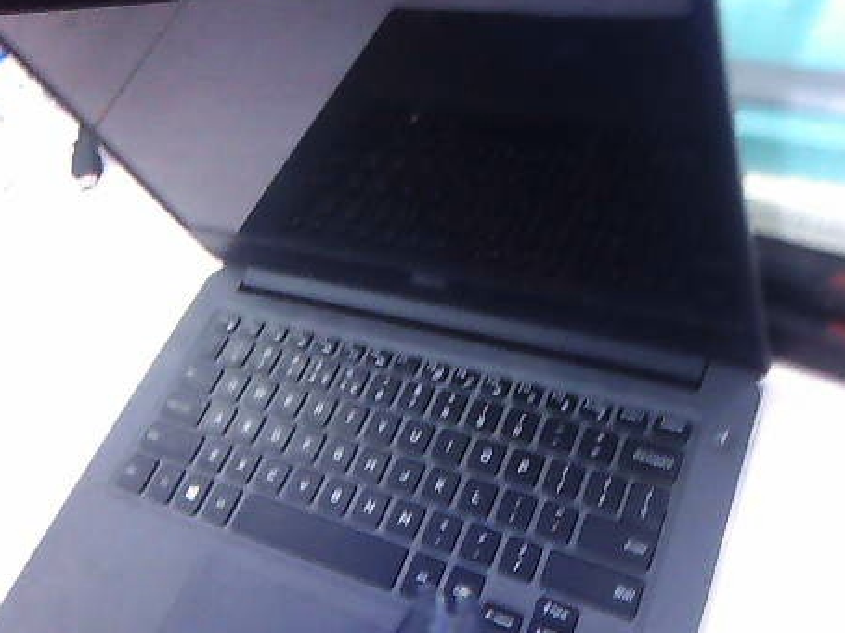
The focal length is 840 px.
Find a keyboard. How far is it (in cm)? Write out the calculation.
Position in the image: (409, 472)
Edge pixels: (365, 583), (436, 358)
Size in pixels = √((436 − 365)² + (583 − 358)²) = 236 px
Real size ≈ 10.6 cm
Depth = focal length × real size / size in pixels = 840 × 10.6 / 236 = 37.7 cm
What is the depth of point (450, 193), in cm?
32.8
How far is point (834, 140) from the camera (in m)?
0.315
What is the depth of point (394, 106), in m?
0.291
